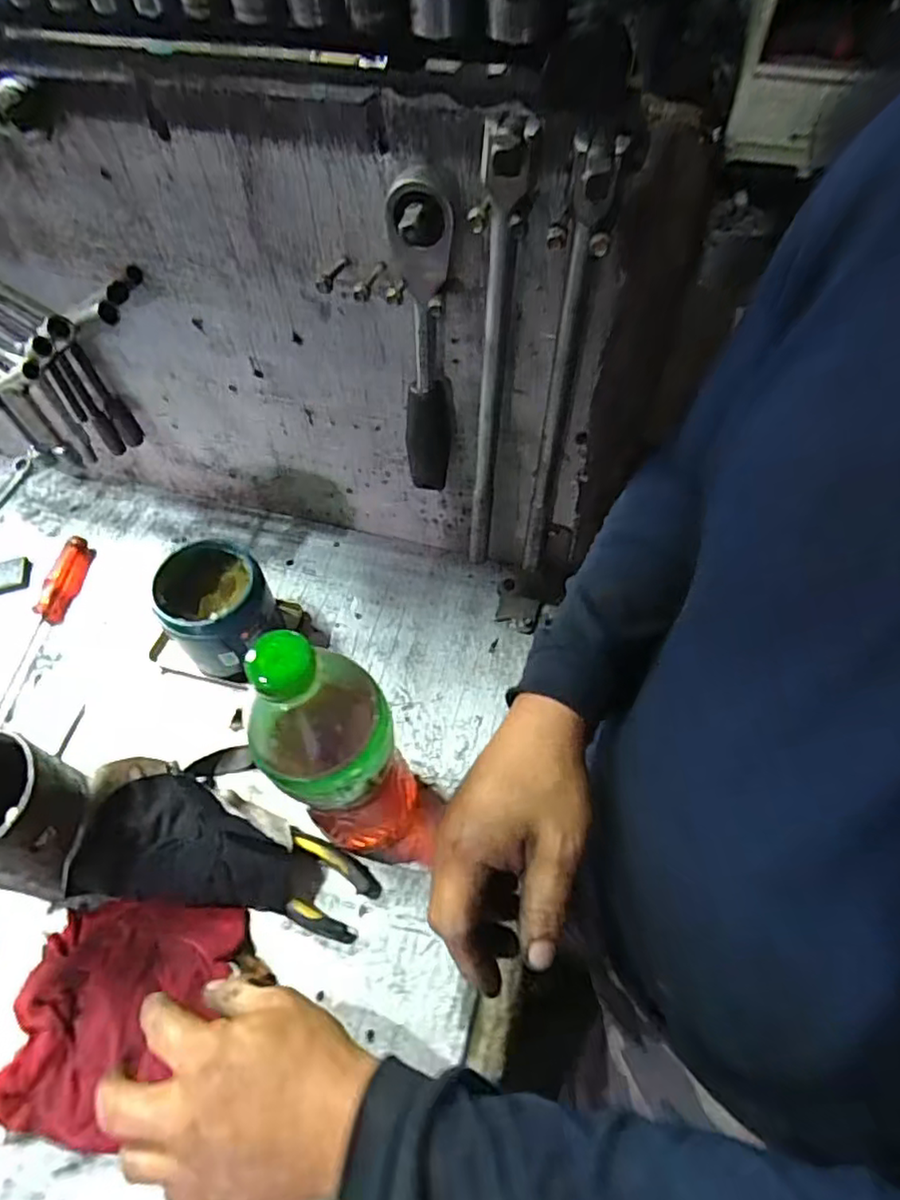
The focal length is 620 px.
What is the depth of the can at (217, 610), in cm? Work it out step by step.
Opposite edges: (154, 576), (244, 675)
Physical size: about 12.0 cm
Size in the image = sqrt((244 - 154)^2 + (675 - 576)^2) = 134 px
Distance from the camera = focal length * physical size / size in the image = 620 * 12.0 / 134 = 55.5 cm
